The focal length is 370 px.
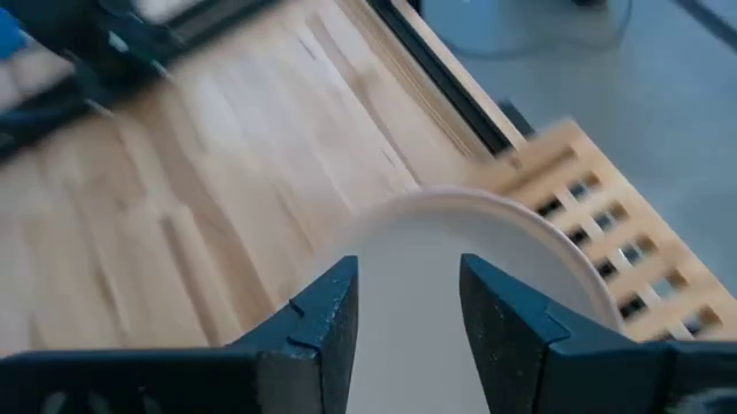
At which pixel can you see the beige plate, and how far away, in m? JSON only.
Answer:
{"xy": [410, 265], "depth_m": 0.235}

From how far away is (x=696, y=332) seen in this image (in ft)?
0.76

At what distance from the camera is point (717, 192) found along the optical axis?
1.22 meters

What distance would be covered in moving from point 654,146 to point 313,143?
1330 mm

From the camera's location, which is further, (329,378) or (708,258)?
(708,258)

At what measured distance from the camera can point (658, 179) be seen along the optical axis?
125.9 centimetres

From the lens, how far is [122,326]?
453 mm

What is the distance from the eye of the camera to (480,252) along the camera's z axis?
0.23 meters

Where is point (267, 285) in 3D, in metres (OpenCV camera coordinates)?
(-0.130, 0.094, 0.447)

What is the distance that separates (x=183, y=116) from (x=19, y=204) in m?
0.26

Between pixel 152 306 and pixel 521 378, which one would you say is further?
pixel 152 306

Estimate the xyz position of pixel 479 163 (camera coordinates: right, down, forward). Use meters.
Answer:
(0.127, -0.054, 0.456)

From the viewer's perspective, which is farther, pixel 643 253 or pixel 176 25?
pixel 176 25

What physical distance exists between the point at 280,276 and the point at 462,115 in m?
0.30

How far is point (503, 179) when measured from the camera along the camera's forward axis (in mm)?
274

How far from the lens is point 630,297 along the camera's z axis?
24.2cm

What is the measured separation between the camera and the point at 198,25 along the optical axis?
56.3 cm

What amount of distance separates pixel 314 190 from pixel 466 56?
4.077 ft
